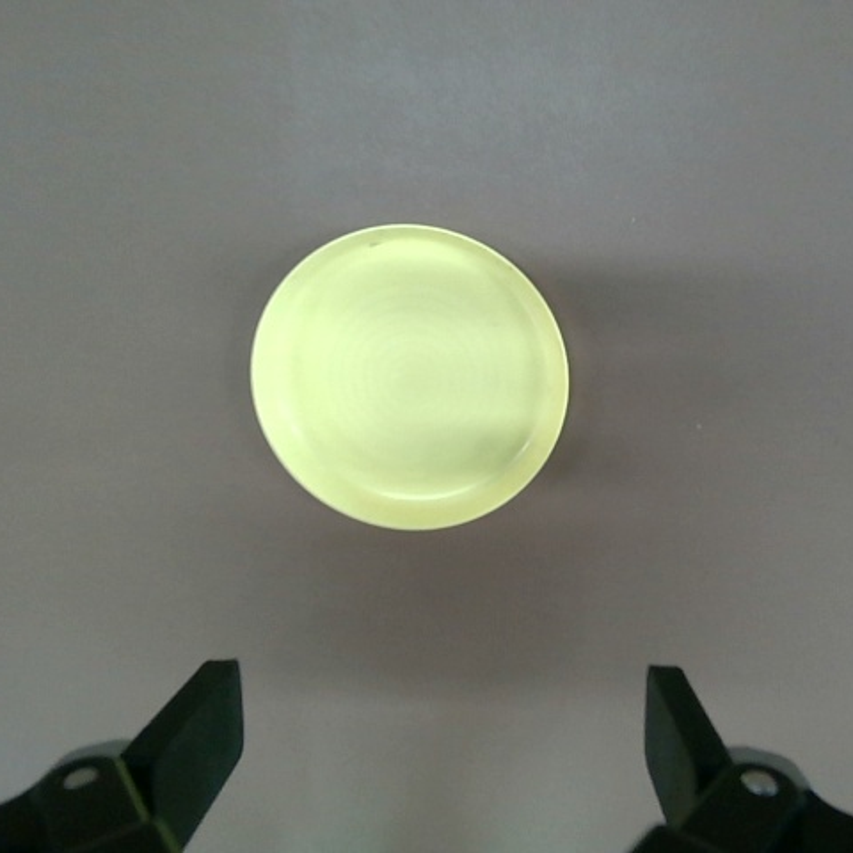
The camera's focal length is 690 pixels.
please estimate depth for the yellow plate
0.415m

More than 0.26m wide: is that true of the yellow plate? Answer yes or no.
no

